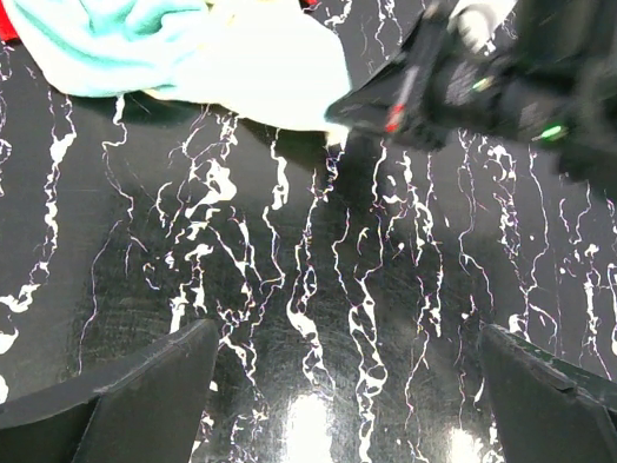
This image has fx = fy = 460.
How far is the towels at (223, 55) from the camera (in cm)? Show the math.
True span: about 27.0 cm
Opposite edges: (22, 42), (345, 64)
Span in the image = sqrt((345 - 22)^2 + (64 - 42)^2) = 324 px
Distance from the camera = focal length * true span / span in the image = 460 * 27.0 / 324 = 38.3 cm
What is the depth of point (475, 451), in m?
0.408
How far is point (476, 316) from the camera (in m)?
0.444
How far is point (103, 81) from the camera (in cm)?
36.5
